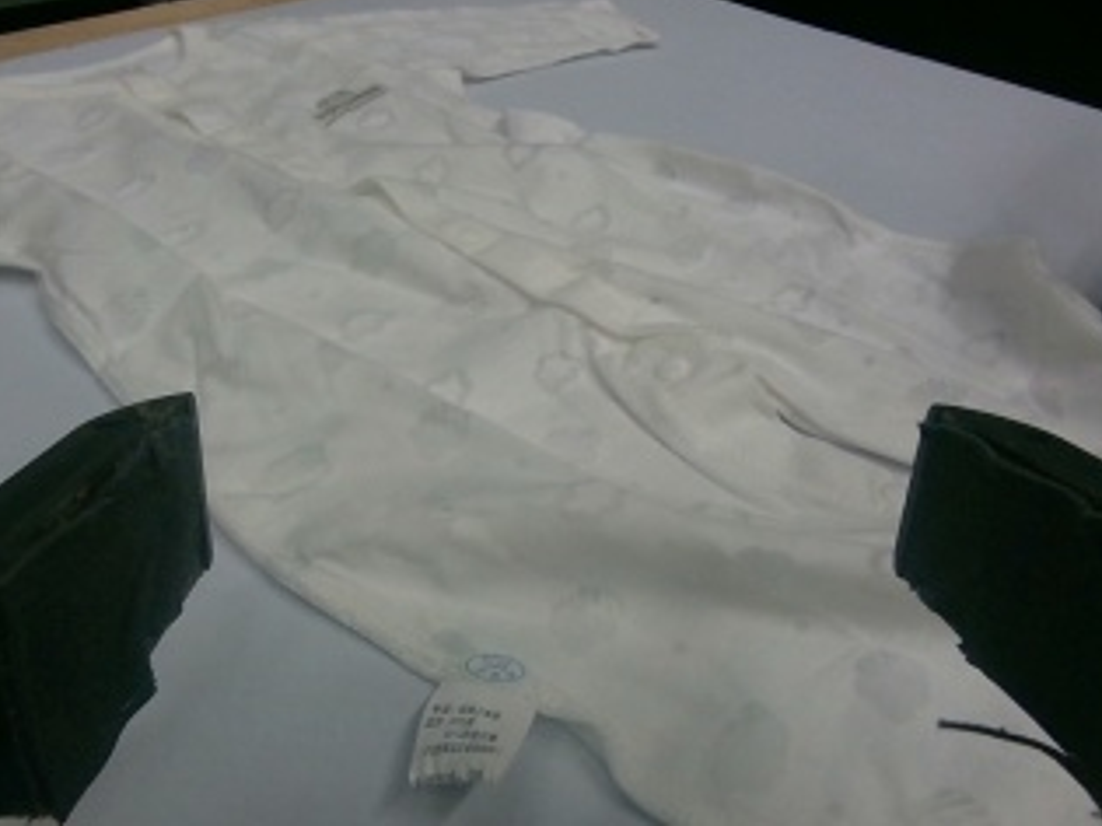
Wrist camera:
Query: When a scanner sweeps this picture from top to bottom, does it reach the small white care label at pixel (481,712) earlier than the sleeve at pixel (484,43)?
[1] no
[2] yes
Result: 1
Query: If a horizontal line sweeps down the photo from its top edge, which would it touch first, the sleeve at pixel (484,43) or the small white care label at pixel (481,712)?
[1] the sleeve
[2] the small white care label
Result: 1
Query: If two balls were rolled at equal speed straight from the camera, one to the small white care label at pixel (481,712) and one to the sleeve at pixel (484,43), which object would be hit later, the small white care label at pixel (481,712) or the sleeve at pixel (484,43)?
[1] the sleeve
[2] the small white care label
Result: 1
